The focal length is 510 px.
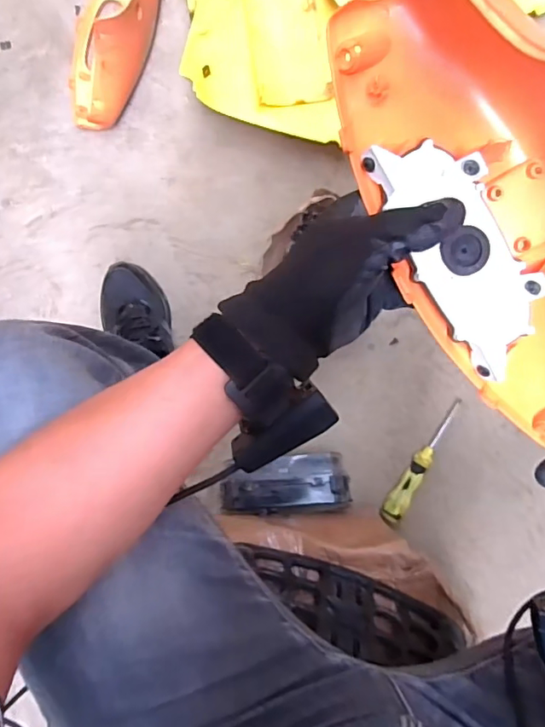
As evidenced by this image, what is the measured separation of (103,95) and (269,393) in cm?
63.1

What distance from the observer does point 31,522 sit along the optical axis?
24.6 centimetres

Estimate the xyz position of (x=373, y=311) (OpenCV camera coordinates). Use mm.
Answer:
(67, -35, 340)

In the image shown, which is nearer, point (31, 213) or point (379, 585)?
point (379, 585)

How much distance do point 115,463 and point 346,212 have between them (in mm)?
190

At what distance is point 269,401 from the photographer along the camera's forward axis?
0.991 feet

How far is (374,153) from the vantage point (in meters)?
0.29

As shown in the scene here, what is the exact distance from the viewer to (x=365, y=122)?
0.973 feet

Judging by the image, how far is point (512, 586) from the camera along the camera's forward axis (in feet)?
2.58

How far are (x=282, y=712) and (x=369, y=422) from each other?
0.47 meters

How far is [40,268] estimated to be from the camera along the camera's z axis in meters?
0.80

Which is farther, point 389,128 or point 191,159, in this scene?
point 191,159

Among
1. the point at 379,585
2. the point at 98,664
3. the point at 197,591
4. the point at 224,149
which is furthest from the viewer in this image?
the point at 224,149

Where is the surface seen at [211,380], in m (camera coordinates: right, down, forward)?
(-0.033, 0.009, 0.281)

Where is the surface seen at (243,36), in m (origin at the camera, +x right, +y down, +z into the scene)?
(-0.040, -0.455, 0.684)

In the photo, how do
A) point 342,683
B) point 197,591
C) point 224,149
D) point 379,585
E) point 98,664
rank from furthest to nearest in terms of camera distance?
point 224,149 → point 379,585 → point 342,683 → point 197,591 → point 98,664

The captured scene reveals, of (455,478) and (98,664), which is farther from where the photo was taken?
(455,478)

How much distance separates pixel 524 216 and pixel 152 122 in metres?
0.66

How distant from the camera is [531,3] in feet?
2.52

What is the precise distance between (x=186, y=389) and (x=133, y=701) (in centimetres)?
20.6

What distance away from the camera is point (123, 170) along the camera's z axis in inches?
31.06

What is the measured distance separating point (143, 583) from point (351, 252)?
0.814 feet

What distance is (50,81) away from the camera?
0.78 meters
